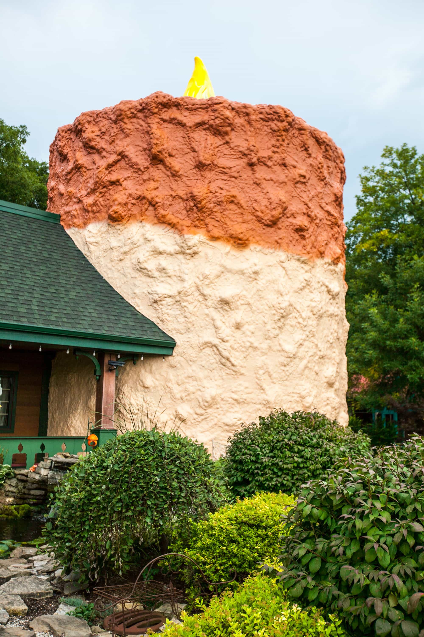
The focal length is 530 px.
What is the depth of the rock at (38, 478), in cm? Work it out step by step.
Edges: (27, 476), (47, 478)
Physical size ~ 34.5 cm
Size in the image = sqrt((47 - 27)**2 + (478 - 476)**2) = 20 px
Distance = focal length * physical size / size in the image = 530 * 34.5 / 20 = 914.2 cm
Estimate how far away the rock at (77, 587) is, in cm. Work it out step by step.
Edges: (63, 589), (88, 584)
Physical size ~ 27.9 cm
Size in the image = sqrt((88 - 63)**2 + (589 - 584)**2) = 25 px
Distance = focal length * physical size / size in the image = 530 * 27.9 / 25 = 591.5 cm
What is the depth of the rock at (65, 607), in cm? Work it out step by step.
Edges: (54, 613), (80, 599)
Physical size ~ 28.5 cm
Size in the image = sqrt((80 - 54)**2 + (613 - 599)**2) = 30 px
Distance = focal length * physical size / size in the image = 530 * 28.5 / 30 = 503.5 cm
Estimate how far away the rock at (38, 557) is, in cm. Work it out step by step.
Edges: (27, 559), (48, 555)
Physical size ~ 26.6 cm
Size in the image = sqrt((48 - 27)**2 + (559 - 555)**2) = 21 px
Distance = focal length * physical size / size in the image = 530 * 26.6 / 21 = 671.3 cm
